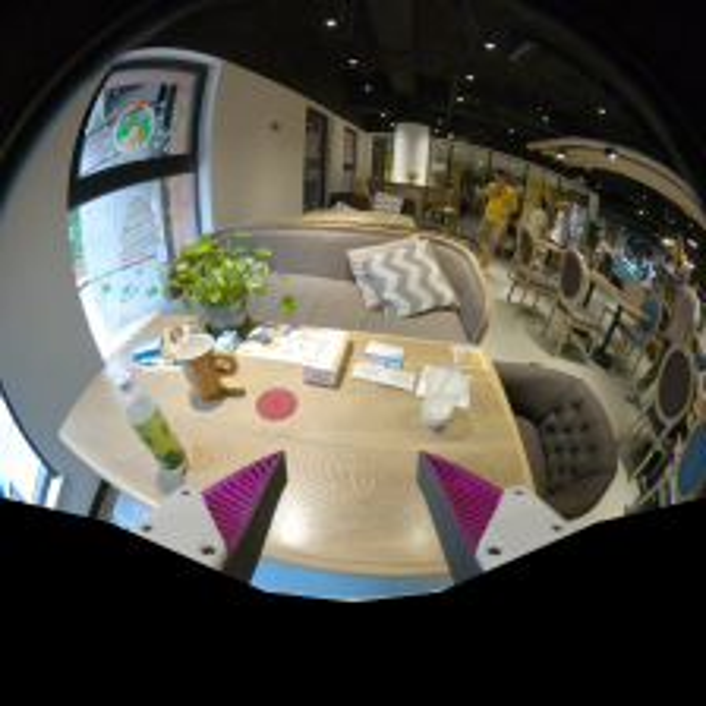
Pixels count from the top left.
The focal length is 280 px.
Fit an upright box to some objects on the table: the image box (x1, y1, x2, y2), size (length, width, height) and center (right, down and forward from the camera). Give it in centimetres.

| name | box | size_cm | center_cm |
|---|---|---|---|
| green bottle | [117, 369, 189, 473] | [6.2, 3.9, 21.5] | [-31.7, 13.0, 34.6] |

